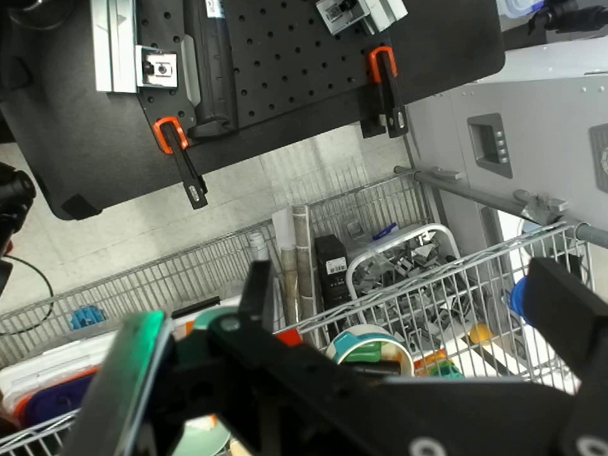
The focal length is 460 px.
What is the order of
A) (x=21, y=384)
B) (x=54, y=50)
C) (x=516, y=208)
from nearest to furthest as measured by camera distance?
(x=54, y=50) < (x=516, y=208) < (x=21, y=384)

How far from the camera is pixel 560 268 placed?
0.473 ft

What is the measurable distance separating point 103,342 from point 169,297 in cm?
29.2

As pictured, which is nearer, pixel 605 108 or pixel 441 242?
pixel 605 108

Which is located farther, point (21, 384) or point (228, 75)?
point (21, 384)

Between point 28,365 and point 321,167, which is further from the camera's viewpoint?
point 321,167

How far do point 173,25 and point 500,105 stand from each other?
610mm

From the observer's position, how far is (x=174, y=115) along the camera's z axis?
539 mm

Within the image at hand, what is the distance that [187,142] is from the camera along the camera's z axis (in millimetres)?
549

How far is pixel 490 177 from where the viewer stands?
38.48 inches

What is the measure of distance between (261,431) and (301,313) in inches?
47.27

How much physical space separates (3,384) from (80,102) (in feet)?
2.60

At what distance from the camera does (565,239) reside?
2.556ft

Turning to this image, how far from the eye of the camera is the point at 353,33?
555mm

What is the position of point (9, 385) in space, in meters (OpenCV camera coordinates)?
(-0.631, 0.338, 1.017)

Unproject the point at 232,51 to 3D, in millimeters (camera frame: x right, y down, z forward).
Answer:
(-81, -201, 530)

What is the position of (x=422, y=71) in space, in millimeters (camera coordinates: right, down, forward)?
(150, -199, 585)

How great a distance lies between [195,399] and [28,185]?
1.530 feet

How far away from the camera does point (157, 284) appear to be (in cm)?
131.6

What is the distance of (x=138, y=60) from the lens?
0.50 metres

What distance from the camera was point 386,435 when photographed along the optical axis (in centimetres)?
7.2

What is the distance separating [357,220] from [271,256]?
26.5 centimetres

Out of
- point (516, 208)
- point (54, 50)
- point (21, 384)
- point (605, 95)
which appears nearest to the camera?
point (54, 50)
